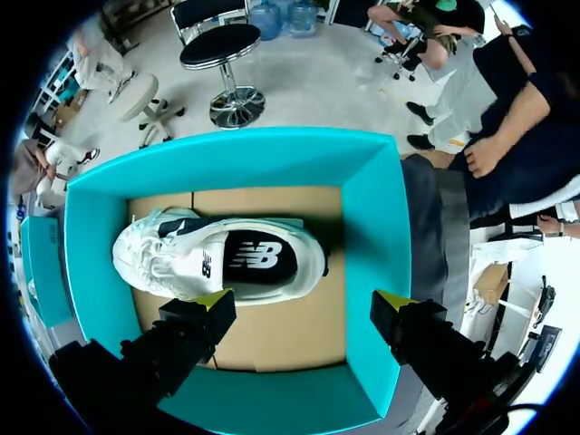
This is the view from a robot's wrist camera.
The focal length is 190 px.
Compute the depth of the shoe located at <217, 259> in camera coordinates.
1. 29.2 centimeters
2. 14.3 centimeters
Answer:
2
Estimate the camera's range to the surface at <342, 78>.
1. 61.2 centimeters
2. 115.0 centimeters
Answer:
2
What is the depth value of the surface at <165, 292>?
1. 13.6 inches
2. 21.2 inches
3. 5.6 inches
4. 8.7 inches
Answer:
3
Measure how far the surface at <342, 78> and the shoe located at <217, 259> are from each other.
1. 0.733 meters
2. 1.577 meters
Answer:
2
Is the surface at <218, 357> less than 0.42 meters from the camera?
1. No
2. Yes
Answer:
2
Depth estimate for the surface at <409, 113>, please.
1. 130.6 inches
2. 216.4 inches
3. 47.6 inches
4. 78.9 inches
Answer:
3
